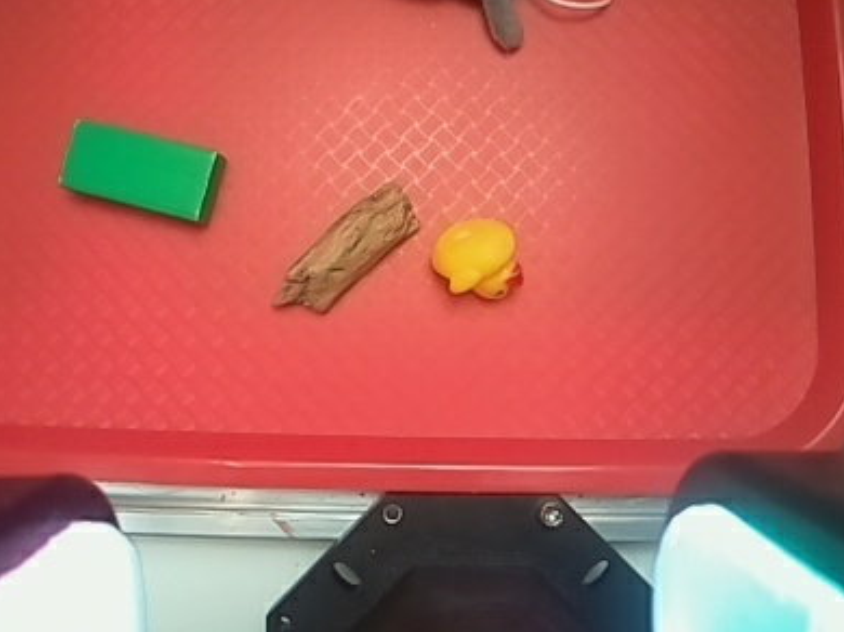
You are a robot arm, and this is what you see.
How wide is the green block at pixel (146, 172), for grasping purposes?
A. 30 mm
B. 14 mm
A. 30 mm
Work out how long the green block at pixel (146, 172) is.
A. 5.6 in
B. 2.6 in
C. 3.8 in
B. 2.6 in
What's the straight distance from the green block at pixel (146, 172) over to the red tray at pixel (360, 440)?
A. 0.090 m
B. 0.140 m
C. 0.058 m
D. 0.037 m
B. 0.140 m
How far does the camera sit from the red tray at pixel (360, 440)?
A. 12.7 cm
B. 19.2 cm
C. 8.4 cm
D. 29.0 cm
D. 29.0 cm
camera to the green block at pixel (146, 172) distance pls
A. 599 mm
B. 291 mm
B. 291 mm
